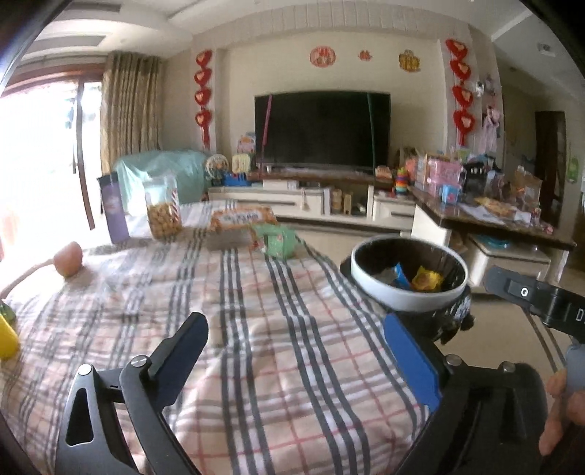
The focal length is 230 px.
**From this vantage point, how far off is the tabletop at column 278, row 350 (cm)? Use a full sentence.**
The camera sees the tabletop at column 278, row 350 at a depth of 22.0 centimetres.

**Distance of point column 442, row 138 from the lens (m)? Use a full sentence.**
From where the picture was taken, point column 442, row 138 is about 1.554 metres away.

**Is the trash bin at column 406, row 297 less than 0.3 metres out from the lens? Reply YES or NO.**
YES

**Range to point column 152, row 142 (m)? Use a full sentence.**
Point column 152, row 142 appears at a camera distance of 2.235 metres.

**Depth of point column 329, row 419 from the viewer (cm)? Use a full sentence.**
The distance between the lens and point column 329, row 419 is 15.0 centimetres.

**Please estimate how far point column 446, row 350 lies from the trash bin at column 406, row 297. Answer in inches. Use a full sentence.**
The 3D distance between point column 446, row 350 and the trash bin at column 406, row 297 comes to 28.6 inches.

